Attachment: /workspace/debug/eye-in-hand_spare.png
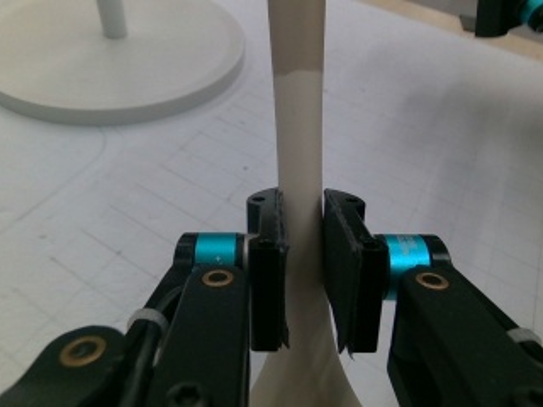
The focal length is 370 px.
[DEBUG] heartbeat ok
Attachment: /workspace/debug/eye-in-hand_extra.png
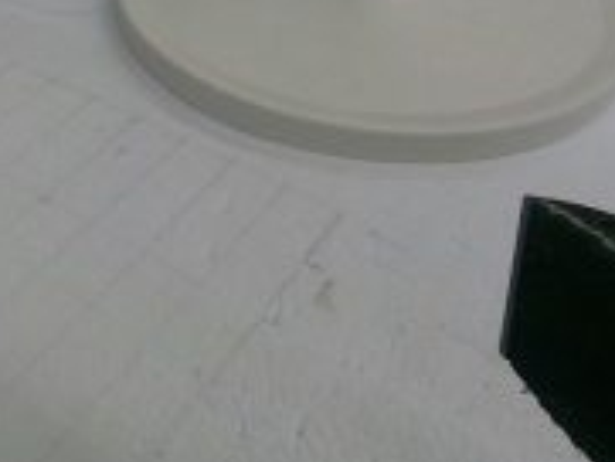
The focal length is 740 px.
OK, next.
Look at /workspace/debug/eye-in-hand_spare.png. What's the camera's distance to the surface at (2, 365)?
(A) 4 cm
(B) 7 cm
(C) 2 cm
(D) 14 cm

(D) 14 cm

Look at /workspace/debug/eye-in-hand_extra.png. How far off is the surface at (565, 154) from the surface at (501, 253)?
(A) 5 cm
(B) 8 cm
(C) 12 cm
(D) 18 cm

(A) 5 cm

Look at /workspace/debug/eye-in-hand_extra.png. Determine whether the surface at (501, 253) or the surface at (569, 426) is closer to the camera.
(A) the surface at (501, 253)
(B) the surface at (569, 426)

(B) the surface at (569, 426)

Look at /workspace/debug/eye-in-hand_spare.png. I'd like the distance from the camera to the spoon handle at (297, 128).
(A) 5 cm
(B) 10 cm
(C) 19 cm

(B) 10 cm

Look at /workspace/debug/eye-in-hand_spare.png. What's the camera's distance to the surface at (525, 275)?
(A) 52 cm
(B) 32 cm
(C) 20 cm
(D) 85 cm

(C) 20 cm

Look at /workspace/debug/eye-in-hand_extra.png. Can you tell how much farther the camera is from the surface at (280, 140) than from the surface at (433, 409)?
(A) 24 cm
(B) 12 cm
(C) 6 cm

(C) 6 cm

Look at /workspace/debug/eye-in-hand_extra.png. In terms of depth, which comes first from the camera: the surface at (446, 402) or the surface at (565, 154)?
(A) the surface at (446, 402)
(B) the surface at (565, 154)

(A) the surface at (446, 402)

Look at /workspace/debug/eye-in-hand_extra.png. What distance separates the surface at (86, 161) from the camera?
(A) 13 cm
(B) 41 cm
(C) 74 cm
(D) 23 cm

(D) 23 cm

